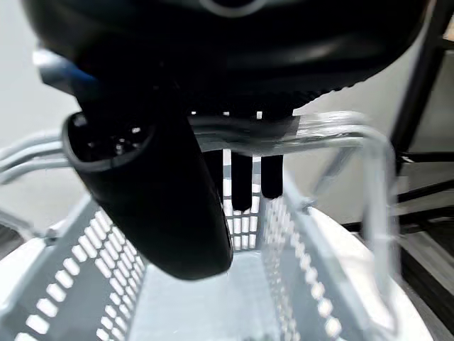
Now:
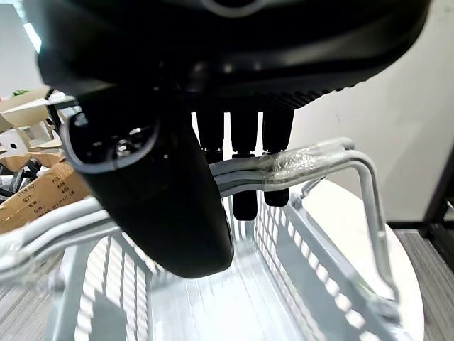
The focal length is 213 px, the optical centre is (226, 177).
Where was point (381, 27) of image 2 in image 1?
on the gripper
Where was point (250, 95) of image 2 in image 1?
on the gripper
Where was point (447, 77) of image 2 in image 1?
[388, 74]
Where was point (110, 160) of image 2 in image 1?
on the gripper
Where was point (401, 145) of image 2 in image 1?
hidden
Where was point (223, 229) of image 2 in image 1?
on the gripper
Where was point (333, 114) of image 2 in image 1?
hidden
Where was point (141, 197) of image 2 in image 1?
on the gripper
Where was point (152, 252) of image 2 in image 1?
on the gripper
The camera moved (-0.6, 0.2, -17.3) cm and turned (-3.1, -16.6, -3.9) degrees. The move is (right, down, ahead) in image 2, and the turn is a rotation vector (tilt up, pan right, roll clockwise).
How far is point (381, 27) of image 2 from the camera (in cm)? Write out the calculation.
Match in image 1: it moves with the camera, so can't triangulate
Depth by eye: about 5.2 cm
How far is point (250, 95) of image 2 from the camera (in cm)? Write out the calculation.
Match in image 1: it moves with the camera, so can't triangulate
Depth by eye: about 6.9 cm
